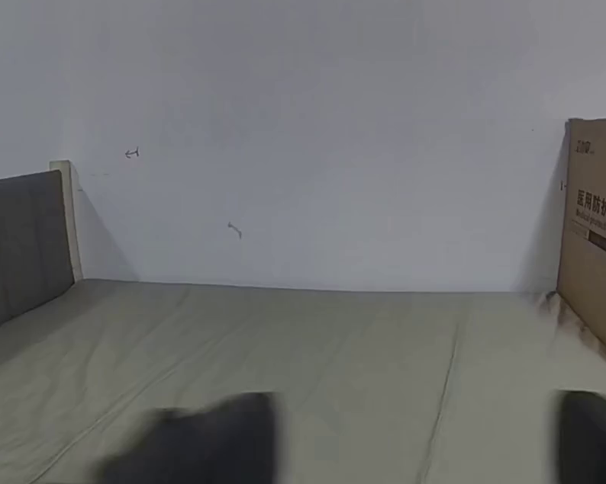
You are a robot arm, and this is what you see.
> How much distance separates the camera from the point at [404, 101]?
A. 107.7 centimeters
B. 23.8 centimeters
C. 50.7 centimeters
A. 107.7 centimeters
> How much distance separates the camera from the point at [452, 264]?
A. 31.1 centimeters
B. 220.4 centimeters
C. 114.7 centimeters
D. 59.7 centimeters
C. 114.7 centimeters
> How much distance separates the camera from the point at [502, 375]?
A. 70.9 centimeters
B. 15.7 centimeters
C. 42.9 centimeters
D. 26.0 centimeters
A. 70.9 centimeters
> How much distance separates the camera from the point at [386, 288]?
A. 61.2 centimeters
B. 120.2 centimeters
B. 120.2 centimeters
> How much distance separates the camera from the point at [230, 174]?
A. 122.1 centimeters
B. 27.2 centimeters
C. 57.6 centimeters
A. 122.1 centimeters
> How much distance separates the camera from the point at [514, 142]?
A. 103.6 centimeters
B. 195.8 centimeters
A. 103.6 centimeters
